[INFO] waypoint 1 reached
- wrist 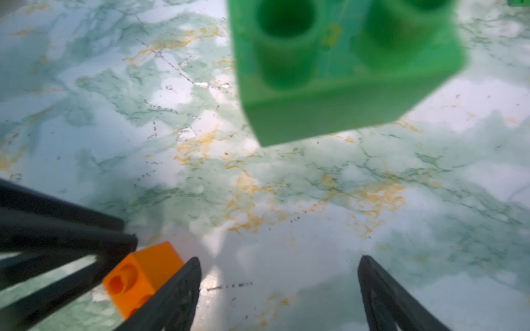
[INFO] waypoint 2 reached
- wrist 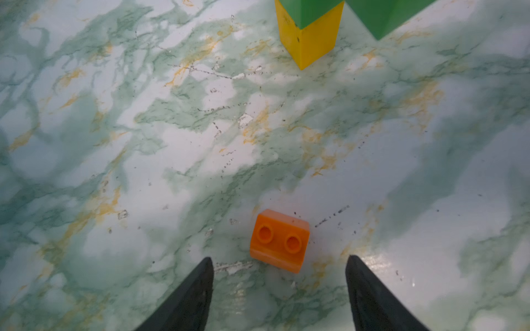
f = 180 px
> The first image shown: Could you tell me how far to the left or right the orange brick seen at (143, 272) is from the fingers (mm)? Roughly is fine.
Left 62 mm.
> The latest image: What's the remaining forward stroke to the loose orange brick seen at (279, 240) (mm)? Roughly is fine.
16 mm.
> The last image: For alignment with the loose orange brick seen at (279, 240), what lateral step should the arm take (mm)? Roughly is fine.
Right 2 mm.
